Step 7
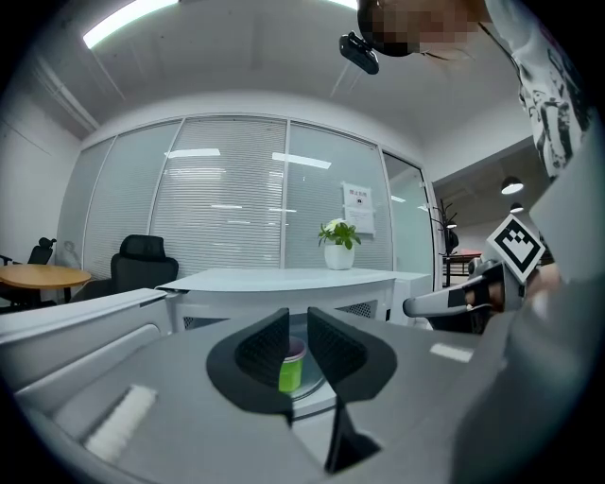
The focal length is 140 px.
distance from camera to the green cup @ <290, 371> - 17.5 cm
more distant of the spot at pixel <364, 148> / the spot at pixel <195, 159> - The spot at pixel <364, 148>
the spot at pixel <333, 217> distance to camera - 117.3 cm
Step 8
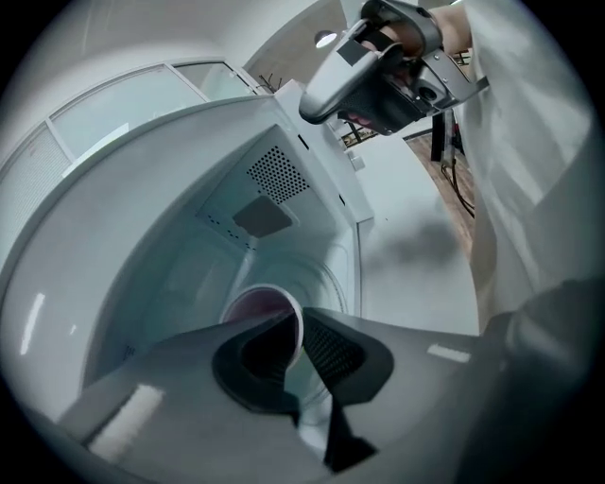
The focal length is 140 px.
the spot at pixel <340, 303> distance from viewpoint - 16.4 cm
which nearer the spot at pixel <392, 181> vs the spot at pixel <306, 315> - The spot at pixel <306, 315>
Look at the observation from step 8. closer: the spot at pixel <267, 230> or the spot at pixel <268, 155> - The spot at pixel <268, 155>
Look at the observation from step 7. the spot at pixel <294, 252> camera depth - 105.4 cm
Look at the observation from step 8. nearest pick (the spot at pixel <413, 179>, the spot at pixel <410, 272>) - The spot at pixel <410, 272>
